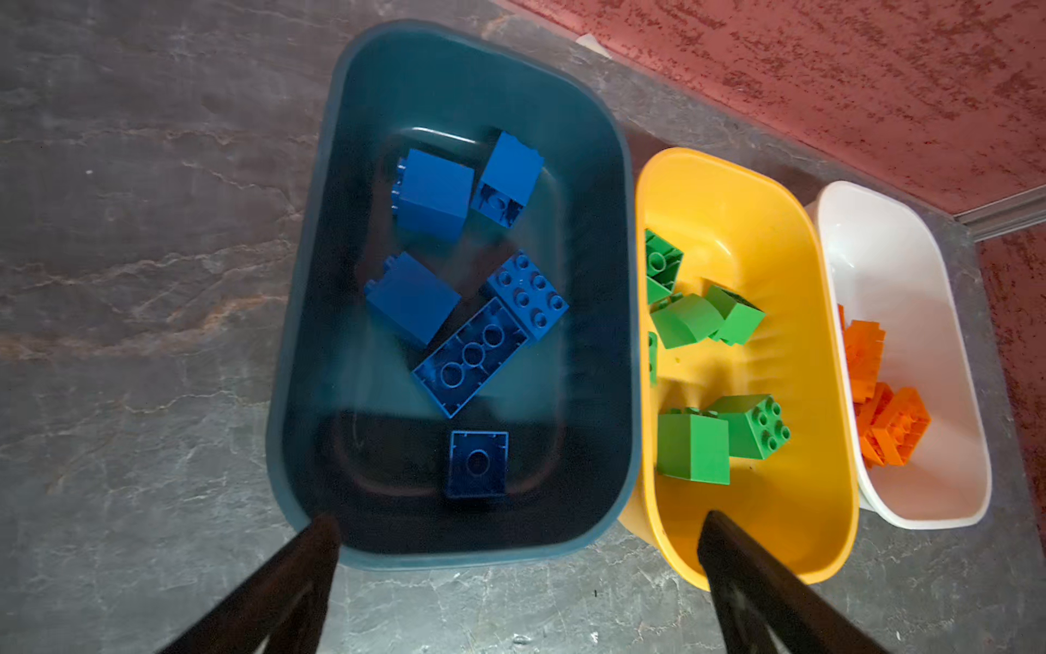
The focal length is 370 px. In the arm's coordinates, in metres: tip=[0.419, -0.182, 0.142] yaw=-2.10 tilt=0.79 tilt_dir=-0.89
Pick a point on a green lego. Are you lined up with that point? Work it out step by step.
Green lego: at (760, 432)
Spot straight below the gripper: (446, 483)
Error right in the image ≈ 0.208 m
Error up in the image ≈ 0.023 m
Image right, in the arm's axes = (cos(yaw), sin(yaw)) = (cos(-2.10), sin(-2.10)) = (-0.505, -0.863)
Image up, in the arm's axes = (-sin(yaw), cos(yaw)) = (0.863, -0.505)
Move = error right × image right + error up × image up = 0.208 × (-0.505, -0.863) + 0.023 × (0.863, -0.505) = (-0.085, -0.191) m
Target = tip + move = (0.419, -0.182) + (-0.085, -0.191) = (0.334, -0.373) m
Distance to move = √((-0.085)² + (-0.191)²) = 0.209 m
Lined up (within 0.02 m)? 0.209 ≥ 0.02, so no
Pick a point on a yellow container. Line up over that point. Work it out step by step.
Yellow container: at (739, 225)
Spot straight below the gripper: (446, 483)
Error right in the image ≈ 0.230 m
Error up in the image ≈ 0.175 m
Image right, in the arm's axes = (cos(yaw), sin(yaw)) = (cos(-2.10), sin(-2.10)) = (-0.505, -0.863)
Image up, in the arm's axes = (-sin(yaw), cos(yaw)) = (0.863, -0.505)
Move = error right × image right + error up × image up = 0.230 × (-0.505, -0.863) + 0.175 × (0.863, -0.505) = (0.035, -0.287) m
Target = tip + move = (0.419, -0.182) + (0.035, -0.287) = (0.454, -0.469) m
Distance to move = √(0.035² + (-0.287)²) = 0.289 m
Lined up already (within 0.02 m)? 0.289 ≥ 0.02, so no
